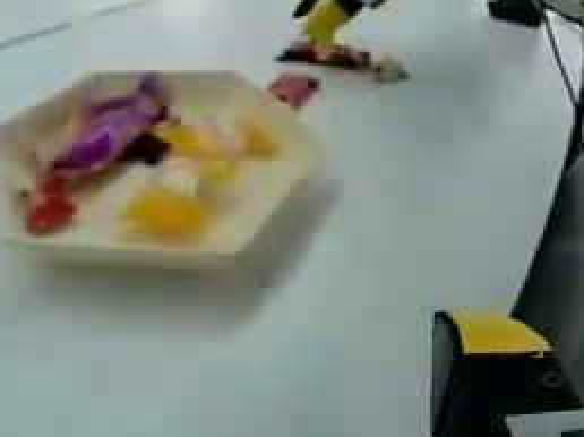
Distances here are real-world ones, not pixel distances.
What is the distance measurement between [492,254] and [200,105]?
9.67 inches

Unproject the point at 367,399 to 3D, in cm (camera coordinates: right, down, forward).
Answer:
(3.9, 8.3, 20.8)

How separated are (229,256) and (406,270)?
0.104m

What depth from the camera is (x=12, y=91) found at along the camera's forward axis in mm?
388

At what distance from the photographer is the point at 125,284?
0.797ft

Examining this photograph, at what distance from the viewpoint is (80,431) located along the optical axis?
177 mm

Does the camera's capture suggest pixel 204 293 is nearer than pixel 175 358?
No

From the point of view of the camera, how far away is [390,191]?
0.324 metres

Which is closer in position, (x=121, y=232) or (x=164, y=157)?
(x=121, y=232)

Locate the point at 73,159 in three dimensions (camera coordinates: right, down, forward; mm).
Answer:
(-137, -35, 279)

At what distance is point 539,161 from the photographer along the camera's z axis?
363 millimetres

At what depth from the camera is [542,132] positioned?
0.400 m

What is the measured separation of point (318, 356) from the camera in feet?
0.735

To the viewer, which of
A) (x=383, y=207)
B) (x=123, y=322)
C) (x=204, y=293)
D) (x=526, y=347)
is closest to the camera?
(x=526, y=347)

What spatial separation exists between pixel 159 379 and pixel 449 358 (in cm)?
14.4

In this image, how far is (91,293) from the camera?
0.234 meters

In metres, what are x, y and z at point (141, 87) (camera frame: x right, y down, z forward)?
(-0.117, -0.103, 0.352)

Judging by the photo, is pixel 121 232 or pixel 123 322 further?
pixel 121 232

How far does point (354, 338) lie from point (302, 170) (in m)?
0.113

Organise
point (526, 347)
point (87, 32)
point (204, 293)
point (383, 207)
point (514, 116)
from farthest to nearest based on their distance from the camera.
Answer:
point (87, 32) > point (514, 116) > point (383, 207) > point (204, 293) > point (526, 347)

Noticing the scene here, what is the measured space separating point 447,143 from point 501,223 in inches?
3.73

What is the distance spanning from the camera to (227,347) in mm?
223

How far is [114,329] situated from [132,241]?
5.4 centimetres
